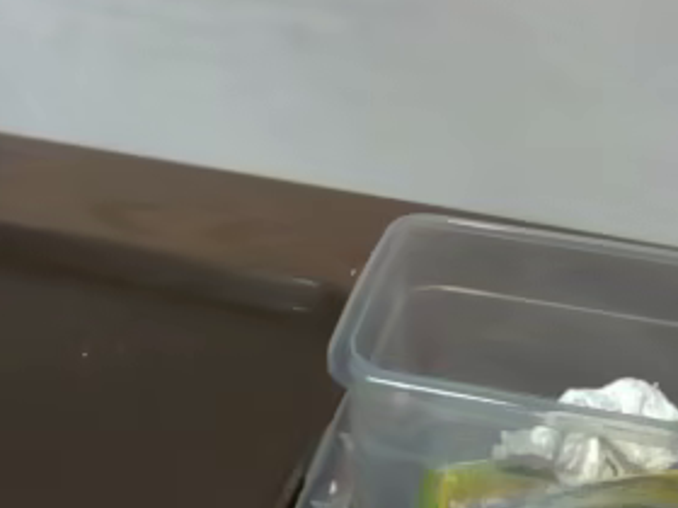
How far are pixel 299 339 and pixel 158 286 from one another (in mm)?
97

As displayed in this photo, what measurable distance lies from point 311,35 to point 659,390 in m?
0.362

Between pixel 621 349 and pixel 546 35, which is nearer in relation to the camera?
pixel 621 349

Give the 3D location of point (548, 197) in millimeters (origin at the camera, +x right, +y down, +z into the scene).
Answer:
(155, -42, 571)

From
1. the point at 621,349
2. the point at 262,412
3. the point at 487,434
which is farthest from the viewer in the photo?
the point at 262,412

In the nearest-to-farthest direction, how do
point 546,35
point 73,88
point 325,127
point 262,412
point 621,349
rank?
1. point 621,349
2. point 262,412
3. point 546,35
4. point 325,127
5. point 73,88

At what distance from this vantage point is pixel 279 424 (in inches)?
14.62

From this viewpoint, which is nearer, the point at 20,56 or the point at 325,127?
the point at 325,127

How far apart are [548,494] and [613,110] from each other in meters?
0.335

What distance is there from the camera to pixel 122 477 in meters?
0.339

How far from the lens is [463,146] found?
0.576 m

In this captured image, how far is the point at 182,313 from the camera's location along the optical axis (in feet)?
1.495

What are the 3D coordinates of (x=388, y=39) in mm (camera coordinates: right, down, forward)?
(37, -149, 563)

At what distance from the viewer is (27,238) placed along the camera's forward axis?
50.1cm

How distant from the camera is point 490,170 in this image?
57.7 cm

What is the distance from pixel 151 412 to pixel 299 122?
295mm

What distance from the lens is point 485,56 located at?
0.547m

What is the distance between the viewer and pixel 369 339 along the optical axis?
285mm

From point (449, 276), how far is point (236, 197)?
291mm

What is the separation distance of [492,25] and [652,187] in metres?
0.160

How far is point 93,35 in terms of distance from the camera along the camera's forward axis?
24.88 inches

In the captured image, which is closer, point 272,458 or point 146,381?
point 272,458

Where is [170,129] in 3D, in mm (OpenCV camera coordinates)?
(-128, -96, 644)
